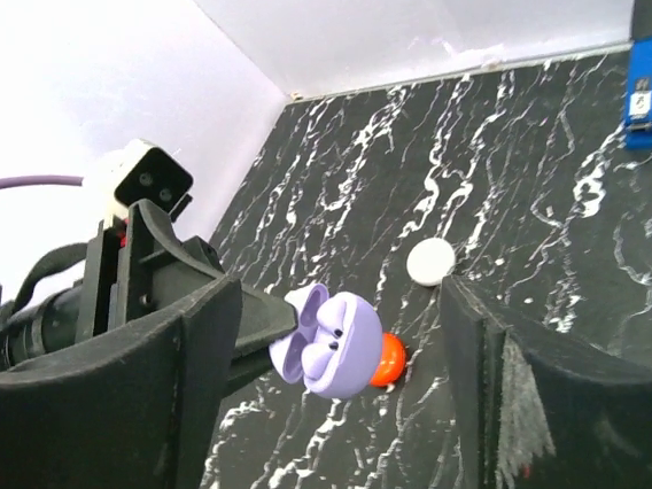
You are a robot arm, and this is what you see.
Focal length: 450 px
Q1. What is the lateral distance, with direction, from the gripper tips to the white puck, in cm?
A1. right by 7.6 centimetres

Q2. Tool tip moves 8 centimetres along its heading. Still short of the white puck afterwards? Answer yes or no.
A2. yes

